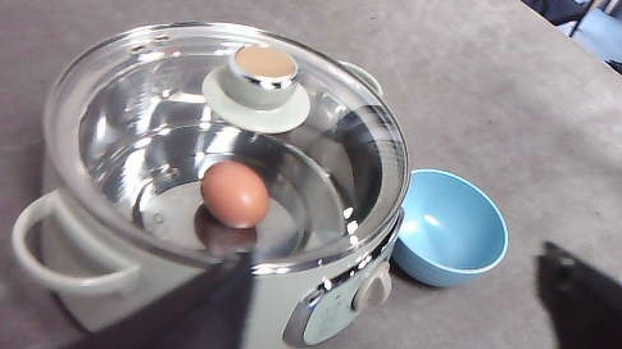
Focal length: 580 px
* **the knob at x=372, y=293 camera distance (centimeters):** 40.2
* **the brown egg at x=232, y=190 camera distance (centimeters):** 42.7
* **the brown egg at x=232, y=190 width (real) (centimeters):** 5.4
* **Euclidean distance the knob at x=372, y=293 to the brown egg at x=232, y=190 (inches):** 5.0
